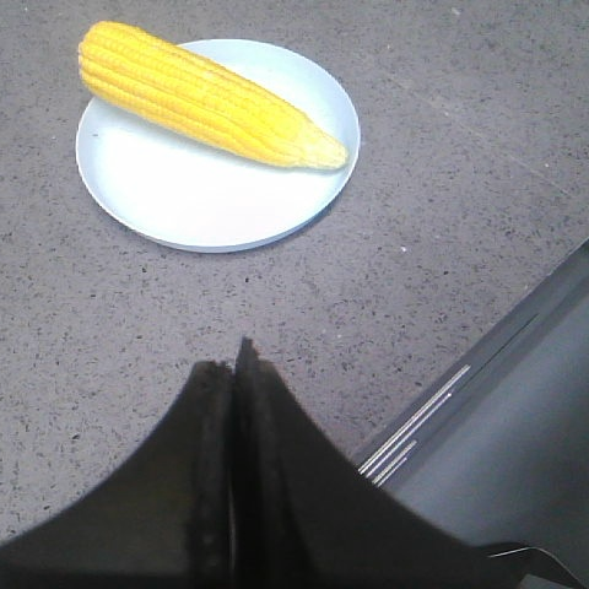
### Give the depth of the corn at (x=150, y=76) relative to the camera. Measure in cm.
37.0 centimetres

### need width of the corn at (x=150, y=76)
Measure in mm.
46 millimetres

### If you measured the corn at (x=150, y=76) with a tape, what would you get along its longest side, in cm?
18.2 centimetres

